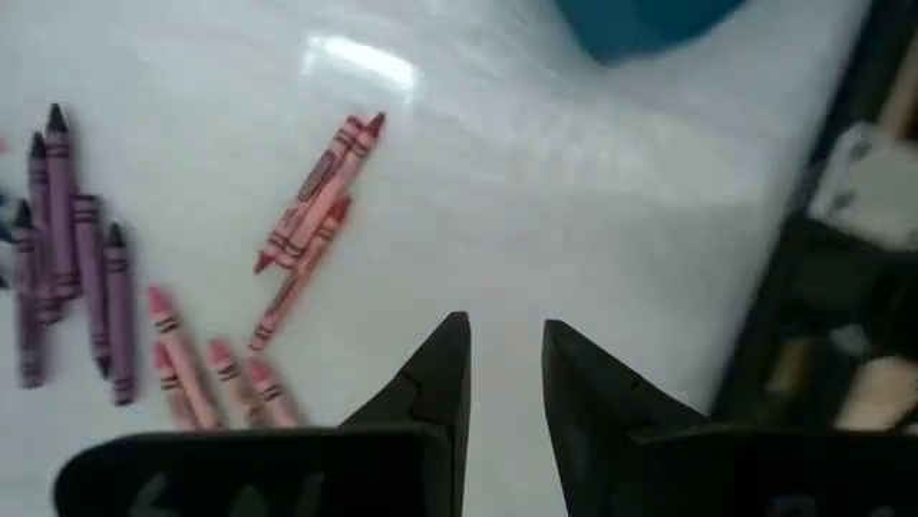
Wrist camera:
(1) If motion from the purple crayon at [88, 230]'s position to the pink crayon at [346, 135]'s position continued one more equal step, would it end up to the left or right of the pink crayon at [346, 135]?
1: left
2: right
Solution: 2
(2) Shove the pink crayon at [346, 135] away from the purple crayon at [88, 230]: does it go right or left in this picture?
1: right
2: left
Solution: 1
